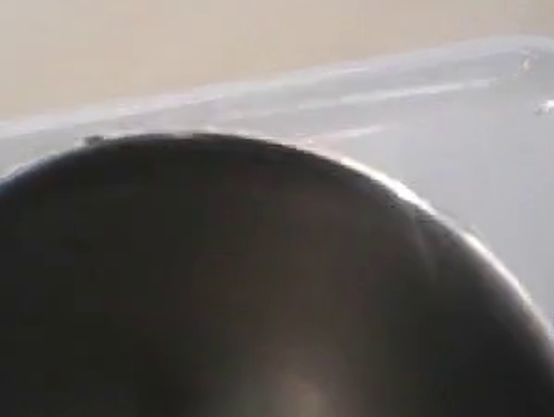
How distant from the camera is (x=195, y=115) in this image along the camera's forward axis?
234 millimetres

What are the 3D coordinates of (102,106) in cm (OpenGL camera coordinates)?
(-4.4, 2.6, -22.9)

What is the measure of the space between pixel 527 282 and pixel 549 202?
0.093 ft

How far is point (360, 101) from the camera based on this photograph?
249 millimetres

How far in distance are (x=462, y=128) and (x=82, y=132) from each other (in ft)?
0.330

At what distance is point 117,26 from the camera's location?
10.01 inches

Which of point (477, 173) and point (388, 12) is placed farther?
point (388, 12)

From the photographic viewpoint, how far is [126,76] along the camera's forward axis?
24.1cm

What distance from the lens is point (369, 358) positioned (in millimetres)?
116

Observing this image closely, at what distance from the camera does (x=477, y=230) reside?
0.222 m

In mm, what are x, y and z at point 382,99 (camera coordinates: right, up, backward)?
(29, 30, -251)

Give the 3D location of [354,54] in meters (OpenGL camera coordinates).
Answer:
(0.022, 0.044, -0.260)

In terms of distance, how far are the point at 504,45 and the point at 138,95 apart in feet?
0.368

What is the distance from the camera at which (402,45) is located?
0.877 feet

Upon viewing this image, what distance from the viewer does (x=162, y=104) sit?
23.4cm

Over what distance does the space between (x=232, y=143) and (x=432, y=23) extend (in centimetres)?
18.6

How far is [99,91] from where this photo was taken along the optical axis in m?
0.235

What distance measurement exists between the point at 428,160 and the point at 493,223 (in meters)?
0.024
